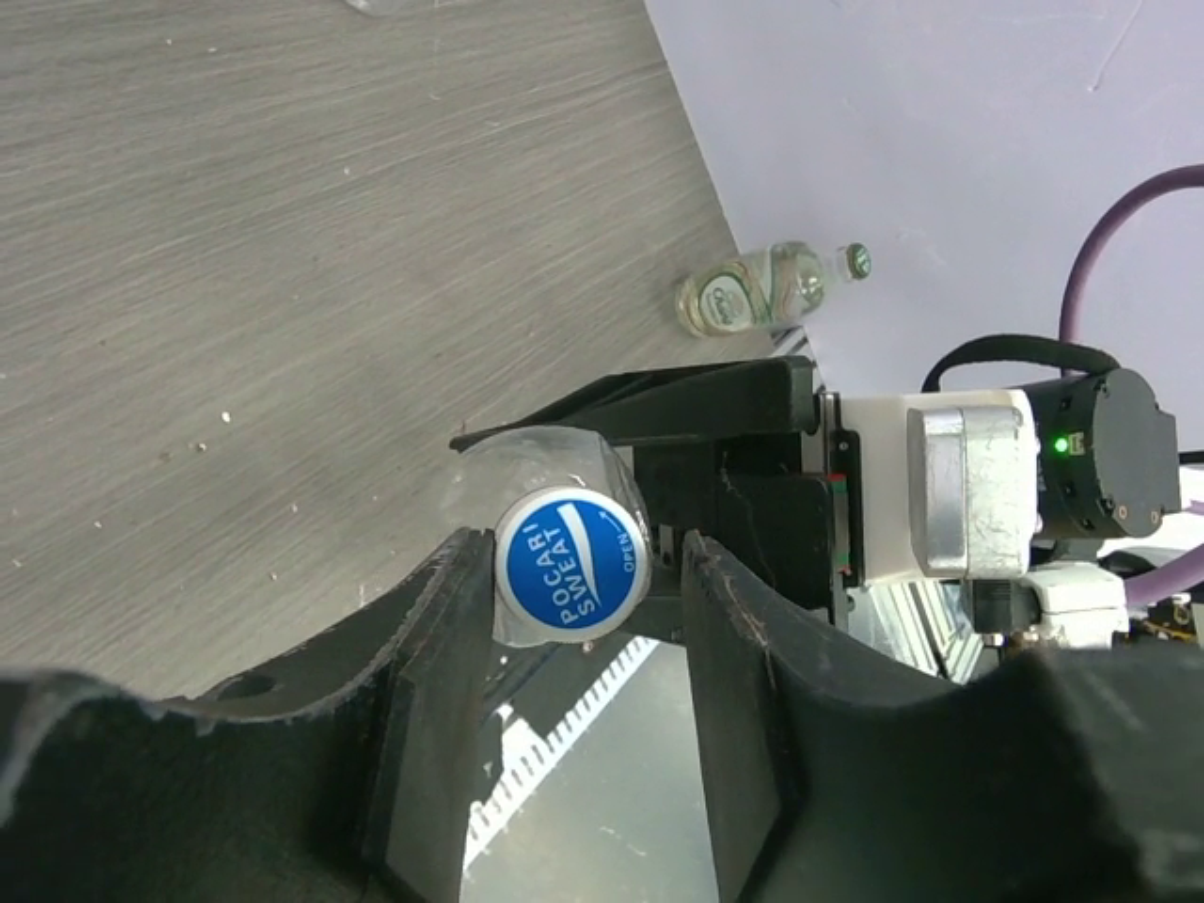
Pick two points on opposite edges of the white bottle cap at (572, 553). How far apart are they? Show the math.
Actual size ≈ 2.9 cm
Edge pixels: (572, 488), (572, 642)
Size in the image = 642 - 488 = 154 px
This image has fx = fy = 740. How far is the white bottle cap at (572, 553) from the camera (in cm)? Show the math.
Depth = focal length * actual size / size in the image = 740 * 2.9 / 154 = 13.9 cm
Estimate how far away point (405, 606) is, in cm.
9.9
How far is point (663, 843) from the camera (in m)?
0.597
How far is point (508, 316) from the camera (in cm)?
53.7
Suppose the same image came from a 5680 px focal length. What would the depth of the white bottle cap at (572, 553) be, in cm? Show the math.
Depth = focal length * actual size / size in the image = 5680 * 2.9 / 154 = 107.0 cm
